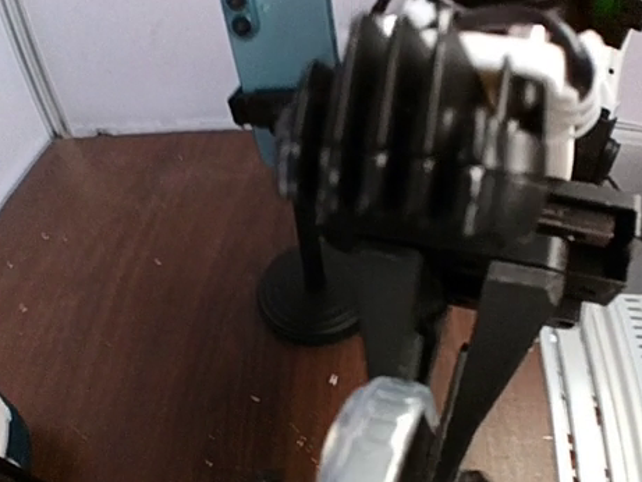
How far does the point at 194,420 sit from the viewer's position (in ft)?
1.194

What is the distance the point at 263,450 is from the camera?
1.126 ft

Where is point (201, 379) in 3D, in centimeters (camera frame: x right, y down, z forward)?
(-10.6, 12.0, 39.0)

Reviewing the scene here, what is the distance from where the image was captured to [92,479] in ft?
1.076

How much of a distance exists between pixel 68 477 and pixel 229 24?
14.80 inches

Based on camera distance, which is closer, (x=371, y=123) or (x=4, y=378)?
(x=371, y=123)

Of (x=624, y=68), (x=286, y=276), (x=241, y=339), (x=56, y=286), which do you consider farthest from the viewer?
(x=624, y=68)

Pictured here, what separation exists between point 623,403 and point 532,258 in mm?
329

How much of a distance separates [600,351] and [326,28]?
1.170 ft

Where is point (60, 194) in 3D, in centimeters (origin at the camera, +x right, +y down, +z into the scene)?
(-36.8, -6.6, 59.3)

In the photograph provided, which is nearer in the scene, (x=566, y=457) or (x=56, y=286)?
(x=566, y=457)

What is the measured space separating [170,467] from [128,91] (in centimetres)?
59.1

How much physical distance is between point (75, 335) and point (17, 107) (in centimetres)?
45.1

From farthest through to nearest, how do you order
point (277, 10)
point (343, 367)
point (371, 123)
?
1. point (343, 367)
2. point (277, 10)
3. point (371, 123)

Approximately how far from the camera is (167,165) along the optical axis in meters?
0.609

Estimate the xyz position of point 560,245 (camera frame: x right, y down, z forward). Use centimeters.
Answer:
(6.1, 0.1, 10.9)

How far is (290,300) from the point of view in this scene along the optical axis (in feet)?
1.395

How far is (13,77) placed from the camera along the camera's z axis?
24.59 inches

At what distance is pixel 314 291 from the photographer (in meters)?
0.427

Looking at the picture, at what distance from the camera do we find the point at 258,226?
51.3 centimetres

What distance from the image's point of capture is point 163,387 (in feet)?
1.266
